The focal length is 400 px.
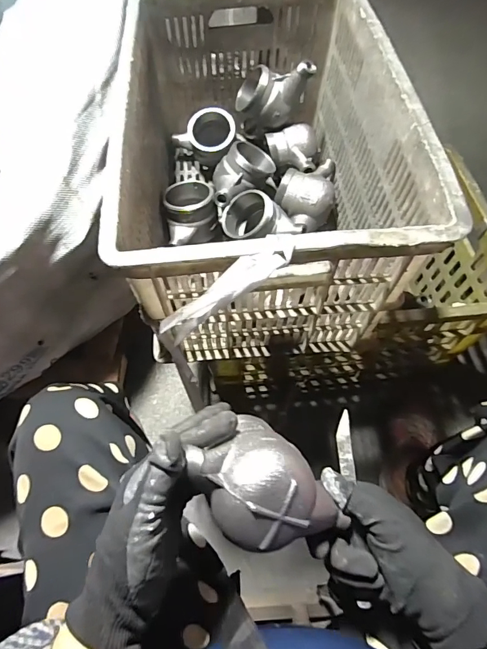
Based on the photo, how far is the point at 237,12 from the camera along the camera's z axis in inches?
22.27

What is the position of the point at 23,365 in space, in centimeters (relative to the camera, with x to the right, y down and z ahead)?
(-35.3, 6.3, 62.2)

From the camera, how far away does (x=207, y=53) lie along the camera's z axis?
0.609 meters

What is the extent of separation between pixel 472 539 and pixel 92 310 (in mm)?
604

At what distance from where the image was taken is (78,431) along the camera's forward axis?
15.99 inches

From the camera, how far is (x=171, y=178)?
71.7cm

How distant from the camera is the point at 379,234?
345 millimetres

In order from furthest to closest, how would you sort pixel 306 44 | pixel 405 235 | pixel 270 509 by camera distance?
pixel 306 44
pixel 405 235
pixel 270 509

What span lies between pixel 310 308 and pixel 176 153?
1.514ft

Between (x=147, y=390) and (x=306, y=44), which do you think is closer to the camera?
(x=306, y=44)

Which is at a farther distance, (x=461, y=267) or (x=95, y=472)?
(x=461, y=267)

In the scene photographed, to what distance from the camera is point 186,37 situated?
58.2cm

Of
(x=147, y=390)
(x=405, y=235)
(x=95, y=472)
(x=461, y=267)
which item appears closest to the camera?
(x=405, y=235)

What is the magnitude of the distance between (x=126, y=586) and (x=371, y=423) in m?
0.682

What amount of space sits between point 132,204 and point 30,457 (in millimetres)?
278

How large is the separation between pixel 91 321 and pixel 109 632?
0.526m

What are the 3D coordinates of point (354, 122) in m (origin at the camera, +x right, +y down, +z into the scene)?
(0.154, -0.288, 0.557)

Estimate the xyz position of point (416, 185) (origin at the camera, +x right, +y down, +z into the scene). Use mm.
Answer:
(174, -144, 415)

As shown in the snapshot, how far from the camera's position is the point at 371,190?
0.525 m

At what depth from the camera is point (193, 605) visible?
1.389 ft

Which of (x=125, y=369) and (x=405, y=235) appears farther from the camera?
(x=125, y=369)

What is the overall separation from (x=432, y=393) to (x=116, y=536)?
32.26 inches

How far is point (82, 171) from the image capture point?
0.510 metres
